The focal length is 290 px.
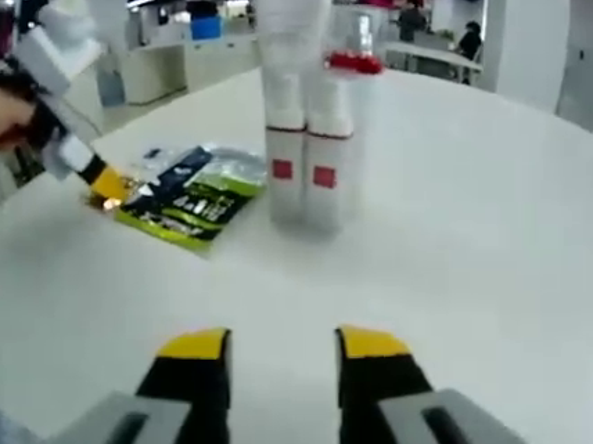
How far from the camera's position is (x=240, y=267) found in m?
0.204

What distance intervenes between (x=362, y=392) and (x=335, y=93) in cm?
15.9

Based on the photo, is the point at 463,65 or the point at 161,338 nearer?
the point at 161,338

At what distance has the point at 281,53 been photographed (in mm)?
179

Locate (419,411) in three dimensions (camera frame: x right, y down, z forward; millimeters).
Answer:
(31, 48, 57)

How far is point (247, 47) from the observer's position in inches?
88.54

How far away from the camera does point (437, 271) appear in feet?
0.649

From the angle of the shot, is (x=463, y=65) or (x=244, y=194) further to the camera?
(x=463, y=65)

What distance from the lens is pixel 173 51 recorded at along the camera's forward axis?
299.7 cm

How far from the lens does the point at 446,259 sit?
0.207 metres

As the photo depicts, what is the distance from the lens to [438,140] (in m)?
0.391

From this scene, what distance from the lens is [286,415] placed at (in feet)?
0.407

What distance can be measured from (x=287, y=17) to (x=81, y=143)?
0.194 metres

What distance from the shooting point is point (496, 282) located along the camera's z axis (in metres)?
0.185

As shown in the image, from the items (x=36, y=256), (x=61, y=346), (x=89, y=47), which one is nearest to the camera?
(x=61, y=346)

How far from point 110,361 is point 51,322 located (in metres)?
0.066

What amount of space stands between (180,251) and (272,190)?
0.282ft

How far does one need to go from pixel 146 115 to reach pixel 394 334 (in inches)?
21.70

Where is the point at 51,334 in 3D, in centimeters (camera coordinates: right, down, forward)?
(-17.1, 8.4, 14.0)

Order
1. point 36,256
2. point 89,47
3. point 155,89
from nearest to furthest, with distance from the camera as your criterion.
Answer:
point 89,47 < point 36,256 < point 155,89

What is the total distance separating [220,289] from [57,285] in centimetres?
14.4

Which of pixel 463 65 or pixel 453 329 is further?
pixel 463 65

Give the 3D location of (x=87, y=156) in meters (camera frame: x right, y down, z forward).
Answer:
(-0.179, -0.053, 0.198)
